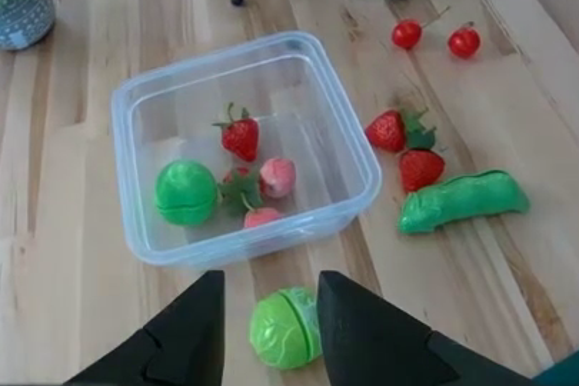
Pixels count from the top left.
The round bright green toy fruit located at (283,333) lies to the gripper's right.
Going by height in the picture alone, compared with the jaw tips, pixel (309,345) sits lower.
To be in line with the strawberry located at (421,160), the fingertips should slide 12 cm to the right.
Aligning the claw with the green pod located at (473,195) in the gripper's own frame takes 15 cm to the right and 4 cm down.
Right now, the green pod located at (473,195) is 26 cm from the gripper tips.
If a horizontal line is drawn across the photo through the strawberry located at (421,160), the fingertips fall below it.
